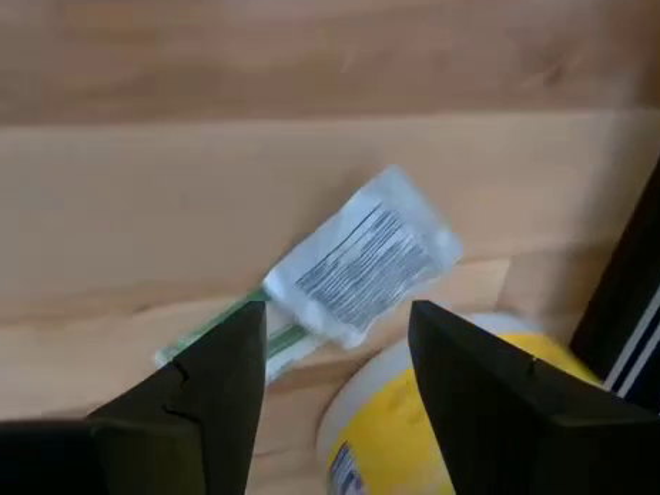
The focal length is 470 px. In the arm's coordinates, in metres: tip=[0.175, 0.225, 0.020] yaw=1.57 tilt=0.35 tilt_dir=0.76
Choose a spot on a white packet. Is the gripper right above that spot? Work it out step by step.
White packet: pixel (362, 271)
Spot straight below the gripper: (307, 239)
Offset right in the image: about 0.018 m
Offset up in the image: about -0.016 m
Image right, in the arm's axes = (cos(yaw), sin(yaw)) = (cos(1.57), sin(1.57)) = (0.001, 1.000)
Image up, in the arm's axes = (-sin(yaw), cos(yaw)) = (-1.000, 0.001)
Move = offset right * image right + offset up * image up = 0.018 * (0.001, 1.000) + (-0.016) * (-1.000, 0.001) = (0.016, 0.018) m
Target = tip + move = (0.175, 0.225) + (0.016, 0.018) = (0.191, 0.243) m
Distance to move = sqrt(0.016^2 + 0.018^2) = 0.024 m
Lined up (within 0.02 m)? 0.024 >= 0.02, so no
